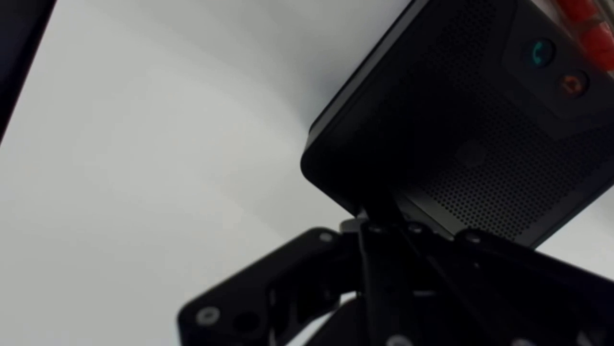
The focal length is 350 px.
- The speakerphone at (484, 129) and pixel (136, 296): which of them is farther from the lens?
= pixel (136, 296)
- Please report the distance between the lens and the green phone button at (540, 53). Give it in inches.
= 5.8
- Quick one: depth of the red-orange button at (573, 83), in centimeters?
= 15.0
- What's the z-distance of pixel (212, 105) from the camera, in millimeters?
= 240
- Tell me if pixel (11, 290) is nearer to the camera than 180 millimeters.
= No.
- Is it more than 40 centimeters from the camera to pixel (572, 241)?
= No.
